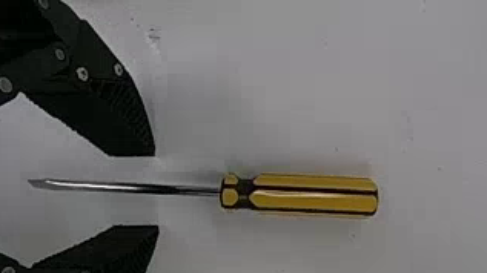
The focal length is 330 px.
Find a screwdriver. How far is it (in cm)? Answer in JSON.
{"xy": [277, 194], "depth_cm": 15.5}
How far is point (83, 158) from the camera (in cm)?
18.0
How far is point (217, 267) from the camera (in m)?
0.185
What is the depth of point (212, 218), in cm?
18.2
